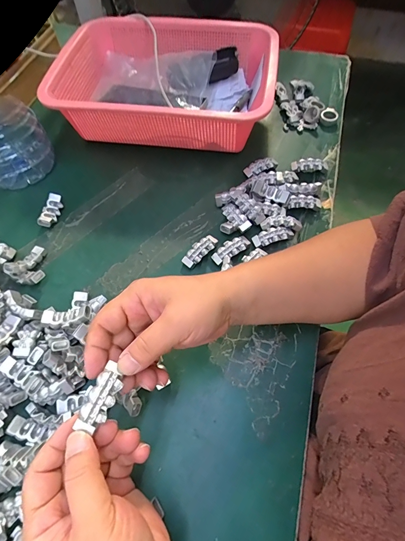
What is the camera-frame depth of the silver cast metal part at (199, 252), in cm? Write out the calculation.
Opposite edges: (183, 264), (213, 236)
Real size across the view ≈ 4.8 cm
Size in the image = √((213 − 183)² + (264 − 236)²) = 41 px
Focal length ≈ 310 px
Depth = focal length × real size ÷ size in the image = 310 × 4.8 ÷ 41 = 36.3 cm
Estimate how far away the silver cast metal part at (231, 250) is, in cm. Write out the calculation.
Opposite edges: (212, 259), (247, 238)
Real size across the view ≈ 4.7 cm
Size in the image = √((247 − 212)² + (259 − 238)²) = 41 px
Depth = focal length × real size ÷ size in the image = 310 × 4.7 ÷ 41 = 35.5 cm
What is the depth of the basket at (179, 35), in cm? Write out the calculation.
Opposite edges: (39, 84), (274, 102)
Real size across the view ≈ 34.5 cm
Size in the image = √((274 − 39)² + (102 − 84)²) = 236 px
Depth = focal length × real size ÷ size in the image = 310 × 34.5 ÷ 236 = 45.3 cm
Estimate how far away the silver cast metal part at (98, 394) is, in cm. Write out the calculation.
Opposite edges: (116, 362), (80, 431)
Real size across the view ≈ 5.3 cm
Size in the image = √((116 − 80)² + (431 − 362)²) = 78 px
Depth = focal length × real size ÷ size in the image = 310 × 5.3 ÷ 78 = 21.1 cm
